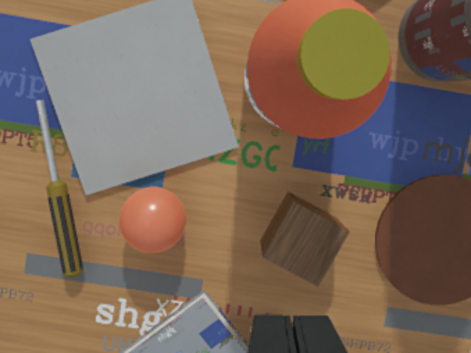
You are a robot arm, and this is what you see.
depth of the block seen at (303, 239) (millimetres) = 319
depth at the bottle seen at (324, 60) (millimetres) = 169
the coaster seen at (441, 239) z-depth (millimetres) = 356
